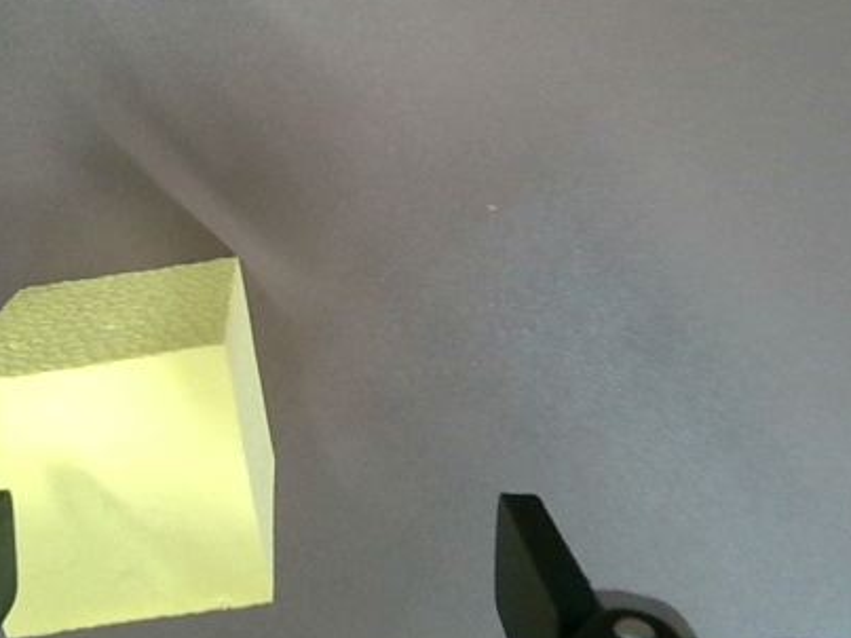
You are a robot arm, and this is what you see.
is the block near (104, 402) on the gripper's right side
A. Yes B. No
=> B. No
